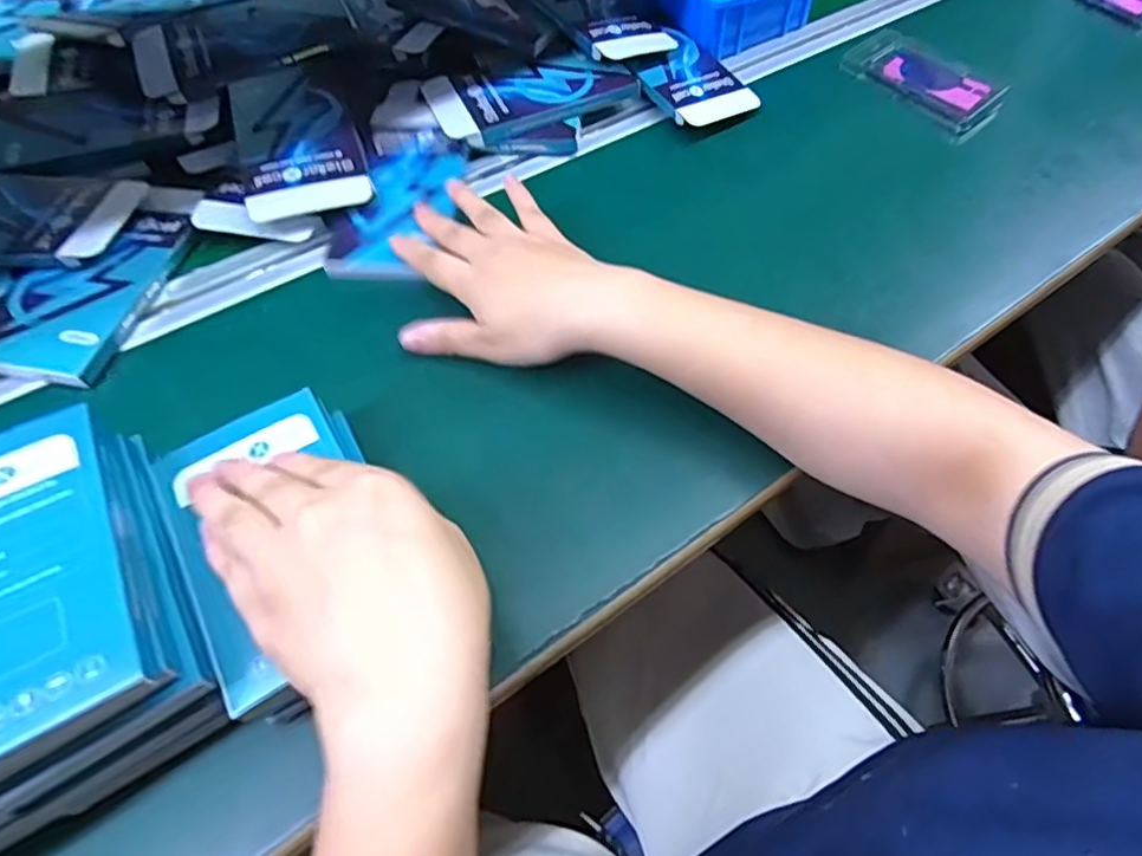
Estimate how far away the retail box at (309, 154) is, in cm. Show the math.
Edges: (284, 69), (311, 215)
Real span ≈ 10.5 cm
Span in the image = √((311 − 284)² + (215 − 69)²) = 148 px
Focal length ≈ 680 px
Distance = focal length × real span / span in the image = 680 × 10.5 / 148 = 48.2 cm
